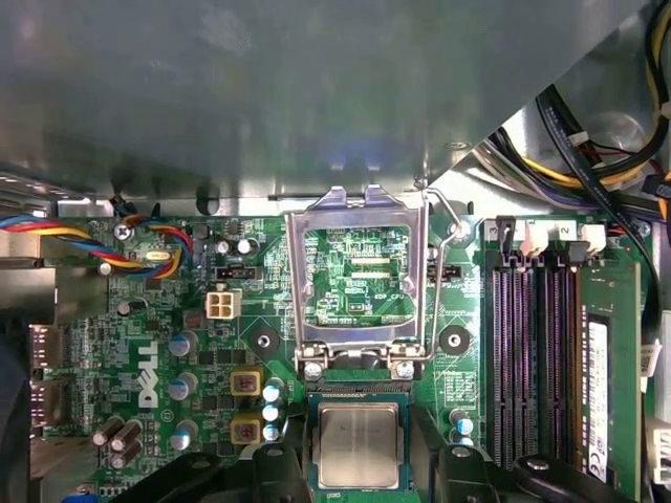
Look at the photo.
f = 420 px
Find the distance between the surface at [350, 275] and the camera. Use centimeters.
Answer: 16.5 cm
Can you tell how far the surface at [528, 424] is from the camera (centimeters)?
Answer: 16.0 cm
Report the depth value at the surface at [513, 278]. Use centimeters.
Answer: 15.9 cm
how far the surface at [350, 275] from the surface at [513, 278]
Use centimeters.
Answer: 6.3 cm
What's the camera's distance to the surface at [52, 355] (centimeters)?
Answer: 16.0 cm
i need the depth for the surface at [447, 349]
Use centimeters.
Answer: 16.4 cm
